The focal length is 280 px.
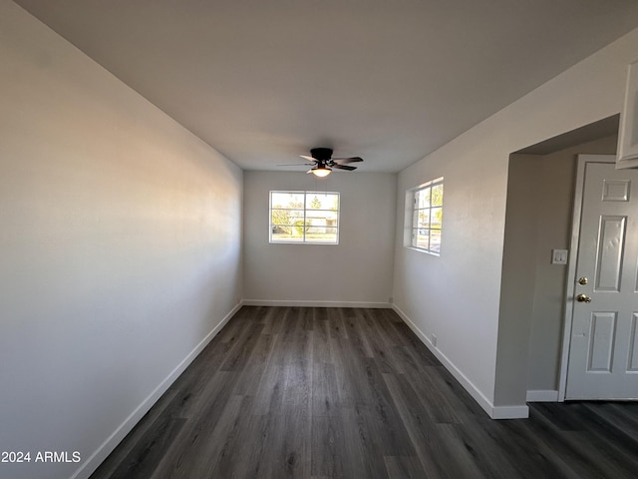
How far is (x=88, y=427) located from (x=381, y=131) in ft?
10.2

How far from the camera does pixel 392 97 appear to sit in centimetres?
201

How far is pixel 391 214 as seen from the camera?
5129mm

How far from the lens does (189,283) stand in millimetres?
3020

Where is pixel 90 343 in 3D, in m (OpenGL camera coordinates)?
(-1.35, -0.61, -1.68)

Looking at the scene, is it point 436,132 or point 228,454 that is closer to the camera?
point 228,454

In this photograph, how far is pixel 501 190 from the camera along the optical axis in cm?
225

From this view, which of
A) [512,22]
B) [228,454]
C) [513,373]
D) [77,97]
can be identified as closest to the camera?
[512,22]

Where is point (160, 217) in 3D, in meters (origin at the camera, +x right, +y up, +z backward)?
(-1.35, 0.19, -2.44)

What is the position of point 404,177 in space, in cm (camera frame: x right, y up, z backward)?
(141, 103, -472)

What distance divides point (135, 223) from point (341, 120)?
1833 millimetres

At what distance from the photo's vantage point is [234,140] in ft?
10.4

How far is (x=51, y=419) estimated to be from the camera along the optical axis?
4.74ft

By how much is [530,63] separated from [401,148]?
6.01ft

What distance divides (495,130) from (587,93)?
798 millimetres

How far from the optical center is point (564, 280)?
243cm

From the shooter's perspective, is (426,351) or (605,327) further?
(426,351)

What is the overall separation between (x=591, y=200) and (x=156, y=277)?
369cm

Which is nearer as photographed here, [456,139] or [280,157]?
[456,139]

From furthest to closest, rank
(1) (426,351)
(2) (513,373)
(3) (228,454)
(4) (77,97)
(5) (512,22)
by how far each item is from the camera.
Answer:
1. (1) (426,351)
2. (2) (513,373)
3. (3) (228,454)
4. (4) (77,97)
5. (5) (512,22)

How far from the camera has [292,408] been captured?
7.72 feet

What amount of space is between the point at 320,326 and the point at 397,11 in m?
3.80

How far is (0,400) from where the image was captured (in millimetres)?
1214
